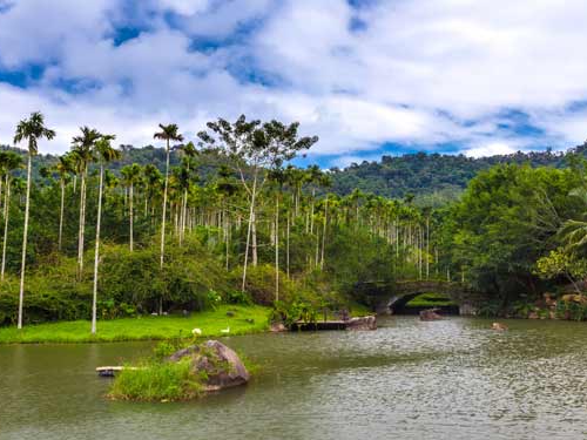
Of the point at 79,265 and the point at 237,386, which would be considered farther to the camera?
the point at 79,265

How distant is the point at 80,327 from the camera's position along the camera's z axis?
53.5 metres

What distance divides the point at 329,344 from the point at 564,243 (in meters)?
42.1

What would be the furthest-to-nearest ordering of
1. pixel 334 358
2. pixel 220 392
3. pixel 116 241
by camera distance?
pixel 116 241 > pixel 334 358 > pixel 220 392

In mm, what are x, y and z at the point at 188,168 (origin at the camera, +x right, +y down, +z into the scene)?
(-12170, -5981, 73940)

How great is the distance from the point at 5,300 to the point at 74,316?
19.9ft

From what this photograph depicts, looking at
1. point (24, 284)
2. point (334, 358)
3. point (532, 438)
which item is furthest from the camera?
point (24, 284)

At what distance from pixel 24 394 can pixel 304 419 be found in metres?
13.7

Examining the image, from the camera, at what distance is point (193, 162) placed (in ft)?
251

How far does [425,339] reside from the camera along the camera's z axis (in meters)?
53.3

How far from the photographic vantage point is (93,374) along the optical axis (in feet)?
110

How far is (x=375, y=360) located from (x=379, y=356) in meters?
2.49

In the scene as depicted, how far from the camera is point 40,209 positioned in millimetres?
79384

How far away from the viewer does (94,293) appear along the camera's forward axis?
51.9 m

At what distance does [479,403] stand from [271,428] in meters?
8.99

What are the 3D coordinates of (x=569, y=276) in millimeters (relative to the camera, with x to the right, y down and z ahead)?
(33538, 6839, 76977)

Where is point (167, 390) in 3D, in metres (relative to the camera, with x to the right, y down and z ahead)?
(-5.24, 7.06, 26.49)

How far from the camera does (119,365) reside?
3616cm

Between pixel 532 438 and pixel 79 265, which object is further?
pixel 79 265

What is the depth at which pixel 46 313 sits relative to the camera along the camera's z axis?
56.4 metres

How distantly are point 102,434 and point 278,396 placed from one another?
853 centimetres

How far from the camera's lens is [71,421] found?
906 inches

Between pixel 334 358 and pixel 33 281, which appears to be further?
pixel 33 281
